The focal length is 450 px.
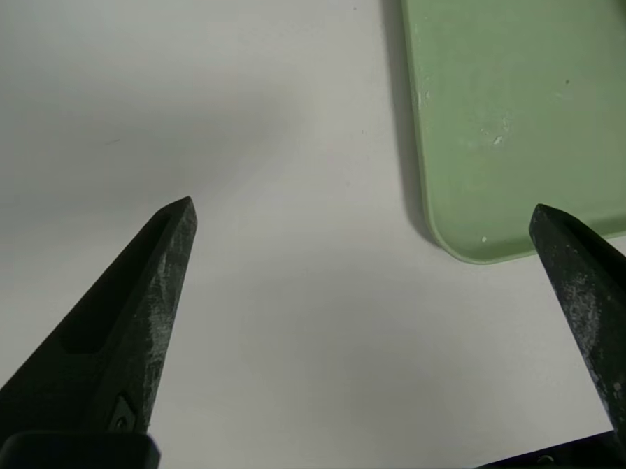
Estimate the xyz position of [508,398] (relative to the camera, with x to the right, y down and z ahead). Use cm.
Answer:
(12.1, 10.2, 27.4)

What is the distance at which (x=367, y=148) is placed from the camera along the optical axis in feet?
0.747

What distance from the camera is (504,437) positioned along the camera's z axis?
0.921 ft

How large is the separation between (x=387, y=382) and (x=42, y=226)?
199 mm

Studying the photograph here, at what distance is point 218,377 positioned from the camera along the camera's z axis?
0.246 metres

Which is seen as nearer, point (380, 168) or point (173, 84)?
point (173, 84)

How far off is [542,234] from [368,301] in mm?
141

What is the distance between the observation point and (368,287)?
0.245m

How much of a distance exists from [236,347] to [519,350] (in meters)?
0.167

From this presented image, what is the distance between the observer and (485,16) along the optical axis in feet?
0.715

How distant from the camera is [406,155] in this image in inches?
9.10

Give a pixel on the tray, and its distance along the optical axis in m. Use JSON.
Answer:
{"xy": [510, 186], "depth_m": 0.240}

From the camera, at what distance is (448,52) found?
0.721 ft

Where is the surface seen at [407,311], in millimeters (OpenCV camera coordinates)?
(53, 43, 252)

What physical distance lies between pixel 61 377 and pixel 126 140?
0.165m

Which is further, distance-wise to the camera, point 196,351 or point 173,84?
point 196,351

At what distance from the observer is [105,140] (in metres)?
0.212
